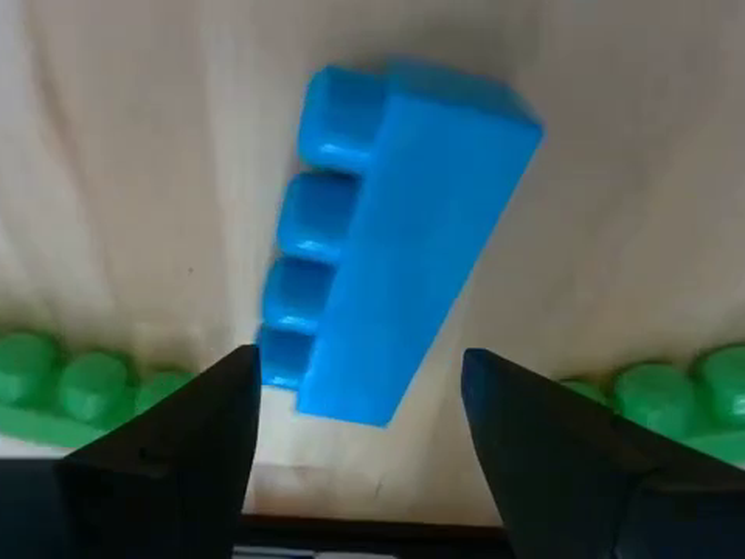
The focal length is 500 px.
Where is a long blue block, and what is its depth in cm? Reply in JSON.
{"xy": [421, 132], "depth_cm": 12.6}
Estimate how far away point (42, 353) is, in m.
0.21
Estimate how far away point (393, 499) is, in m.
0.29
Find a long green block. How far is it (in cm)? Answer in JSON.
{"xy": [5, 387], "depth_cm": 20.4}
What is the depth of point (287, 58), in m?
0.14
